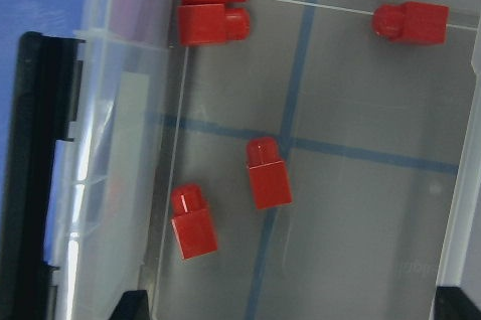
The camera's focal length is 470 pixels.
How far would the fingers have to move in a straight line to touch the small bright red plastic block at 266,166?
Around 22.2 cm
